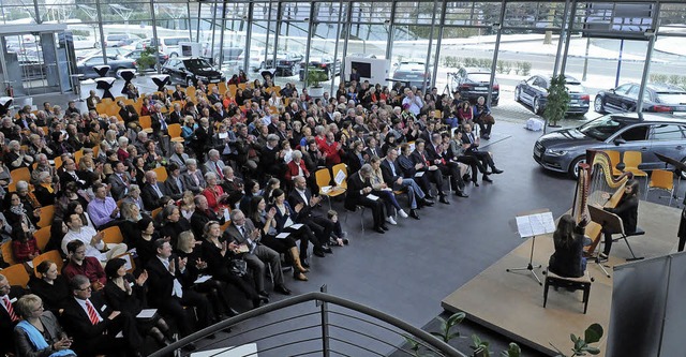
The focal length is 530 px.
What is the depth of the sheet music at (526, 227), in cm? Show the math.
Opposite edges: (521, 215), (527, 237)
True size ~ 28.9 cm
Size in the image = sqrt((527 - 521)**2 + (237 - 215)**2) = 23 px
Depth = focal length * true size / size in the image = 530 * 28.9 / 23 = 666.0 cm
